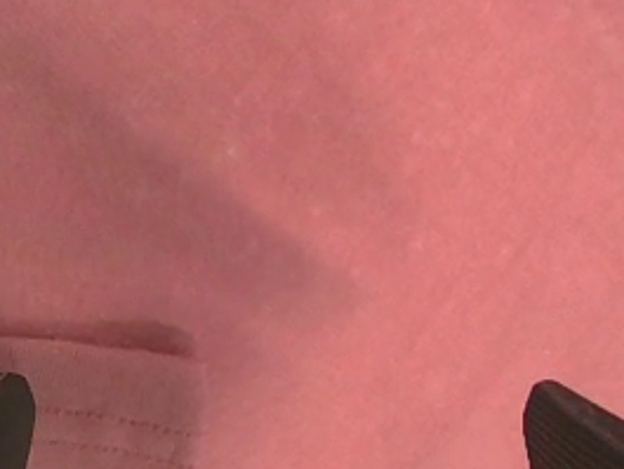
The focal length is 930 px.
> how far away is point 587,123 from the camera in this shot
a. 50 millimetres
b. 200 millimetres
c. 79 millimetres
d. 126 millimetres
b
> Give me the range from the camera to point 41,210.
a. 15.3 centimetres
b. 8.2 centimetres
a
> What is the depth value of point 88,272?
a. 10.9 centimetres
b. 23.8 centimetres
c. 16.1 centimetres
c
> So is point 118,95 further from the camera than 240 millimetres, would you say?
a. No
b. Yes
a
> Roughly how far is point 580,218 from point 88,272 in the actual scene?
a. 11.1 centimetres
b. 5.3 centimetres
a
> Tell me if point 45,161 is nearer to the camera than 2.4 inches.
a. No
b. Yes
a
